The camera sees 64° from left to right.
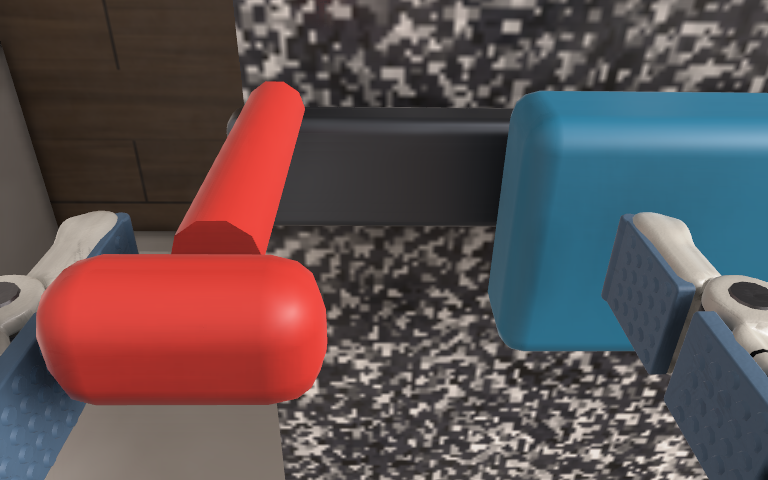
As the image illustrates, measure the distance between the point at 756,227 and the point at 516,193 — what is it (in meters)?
0.063

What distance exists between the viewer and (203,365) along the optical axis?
0.081 meters

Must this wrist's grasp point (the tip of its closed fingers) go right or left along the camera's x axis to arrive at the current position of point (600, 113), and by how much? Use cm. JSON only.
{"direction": "right", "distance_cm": 5.5}

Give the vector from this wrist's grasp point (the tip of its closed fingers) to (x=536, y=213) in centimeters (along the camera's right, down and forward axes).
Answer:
(4.1, -1.0, 1.8)

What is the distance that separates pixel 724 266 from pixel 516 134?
67mm

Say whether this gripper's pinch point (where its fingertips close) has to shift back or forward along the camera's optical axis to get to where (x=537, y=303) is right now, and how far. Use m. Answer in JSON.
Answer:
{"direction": "forward", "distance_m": 0.032}

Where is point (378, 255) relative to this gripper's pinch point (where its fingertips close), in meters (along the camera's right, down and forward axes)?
(-0.001, 0.004, 0.122)

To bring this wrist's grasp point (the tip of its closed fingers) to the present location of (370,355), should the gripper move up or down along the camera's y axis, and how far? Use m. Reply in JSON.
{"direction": "down", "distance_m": 0.052}

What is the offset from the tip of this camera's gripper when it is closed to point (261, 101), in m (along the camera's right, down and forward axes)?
(-0.029, -0.038, 0.014)

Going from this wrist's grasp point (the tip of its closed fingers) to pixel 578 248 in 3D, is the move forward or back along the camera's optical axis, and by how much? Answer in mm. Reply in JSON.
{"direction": "forward", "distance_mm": 22}

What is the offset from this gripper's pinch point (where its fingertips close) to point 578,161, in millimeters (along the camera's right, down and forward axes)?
(49, -22, 9)

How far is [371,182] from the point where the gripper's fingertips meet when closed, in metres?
0.067

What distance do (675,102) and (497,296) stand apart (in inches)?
2.83

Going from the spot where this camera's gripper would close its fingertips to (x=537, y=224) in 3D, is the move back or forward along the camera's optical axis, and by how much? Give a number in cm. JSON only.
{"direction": "forward", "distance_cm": 1.9}

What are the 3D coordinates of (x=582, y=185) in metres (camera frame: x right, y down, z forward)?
(0.049, -0.014, 0.152)

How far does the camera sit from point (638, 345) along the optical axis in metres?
0.127

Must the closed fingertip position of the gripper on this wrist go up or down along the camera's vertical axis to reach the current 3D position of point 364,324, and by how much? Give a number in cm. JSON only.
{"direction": "down", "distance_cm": 3.6}

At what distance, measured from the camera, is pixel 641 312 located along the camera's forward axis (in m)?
0.126

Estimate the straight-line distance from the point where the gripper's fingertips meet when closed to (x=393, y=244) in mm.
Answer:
119

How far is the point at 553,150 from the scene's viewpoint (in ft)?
0.487
